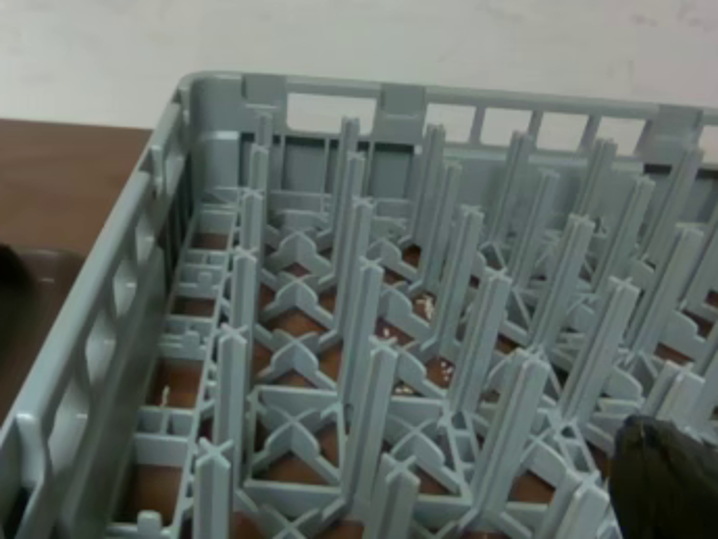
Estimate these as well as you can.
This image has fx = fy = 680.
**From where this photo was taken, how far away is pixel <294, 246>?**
428 mm.

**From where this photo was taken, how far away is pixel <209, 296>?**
380 mm.

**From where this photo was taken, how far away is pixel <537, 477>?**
312 mm.

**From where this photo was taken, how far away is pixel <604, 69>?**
595 mm.

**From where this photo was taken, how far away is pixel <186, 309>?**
373 mm.

